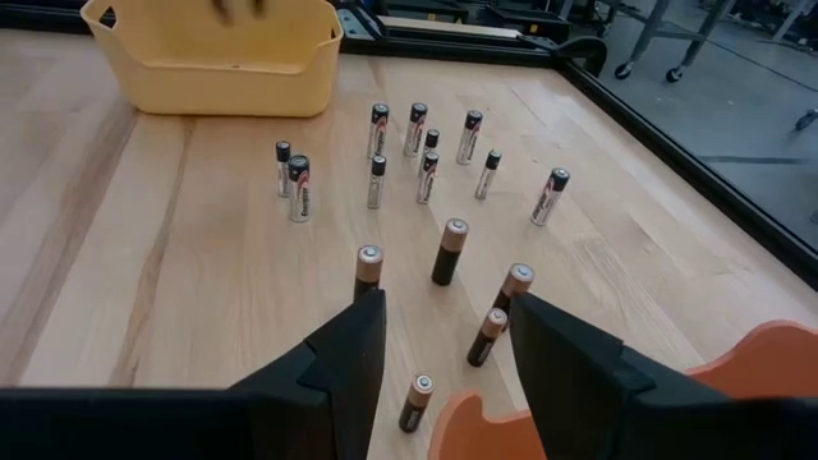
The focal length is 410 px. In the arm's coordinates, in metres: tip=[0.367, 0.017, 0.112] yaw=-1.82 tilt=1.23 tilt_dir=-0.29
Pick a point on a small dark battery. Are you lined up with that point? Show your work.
Small dark battery: at (495, 320)
Spot straight below the gripper: below the picture
Error right in the picture ≈ 0.038 m
Error up in the picture ≈ 0.054 m
Picture right, in the arm's axes = (cos(yaw), sin(yaw)) = (cos(-1.82), sin(-1.82)) = (-0.247, -0.969)
Picture up, in the arm's axes = (-sin(yaw), cos(yaw)) = (0.969, -0.247)
Move = error right × picture right + error up × picture up = 0.038 × (-0.247, -0.969) + 0.054 × (0.969, -0.247) = (0.043, -0.050) m
Target = tip + move = (0.367, 0.017) + (0.043, -0.050) = (0.410, -0.033) m
Distance to move = √(0.043² + (-0.050)²) = 0.066 m
Lined up (within 0.02 m)? 0.066 ≥ 0.02, so no
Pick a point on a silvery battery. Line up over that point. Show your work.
Silvery battery: at (473, 116)
Spot straight below the gripper: below the picture
Error right in the picture ≈ 0.047 m
Error up in the picture ≈ 0.253 m
Picture right, in the arm's axes = (cos(yaw), sin(yaw)) = (cos(-1.82), sin(-1.82)) = (-0.247, -0.969)
Picture up, in the arm's axes = (-sin(yaw), cos(yaw)) = (0.969, -0.247)
Move = error right × picture right + error up × picture up = 0.047 × (-0.247, -0.969) + 0.253 × (0.969, -0.247) = (0.234, -0.108) m
Target = tip + move = (0.367, 0.017) + (0.234, -0.108) = (0.601, -0.091) m
Distance to move = √(0.234² + (-0.108)²) = 0.258 m
Already lined up (within 0.02 m)? 0.258 ≥ 0.02, so no
